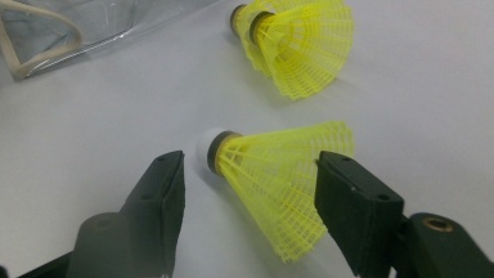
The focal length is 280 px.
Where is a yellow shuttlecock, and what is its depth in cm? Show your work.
Location: (295, 32)
Endpoints: (245, 49), (349, 49)
Span in pixels = 349 − 245 = 104 px
Actual span ≈ 7.4 cm
Distance = focal length × actual span ÷ span in pixels = 280 × 7.4 ÷ 104 = 19.9 cm
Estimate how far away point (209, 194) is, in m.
0.163
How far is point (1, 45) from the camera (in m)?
0.269
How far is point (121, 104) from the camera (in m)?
0.217
